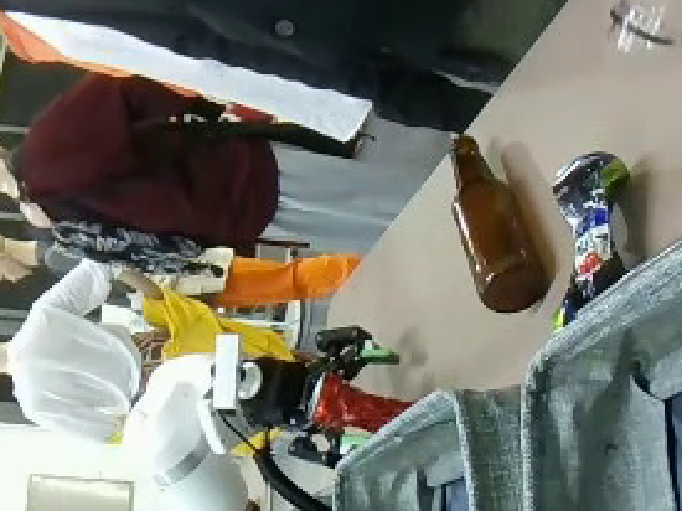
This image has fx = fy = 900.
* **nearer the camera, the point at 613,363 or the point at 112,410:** point at 613,363
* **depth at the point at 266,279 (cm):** 284.2
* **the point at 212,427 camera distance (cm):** 93.4
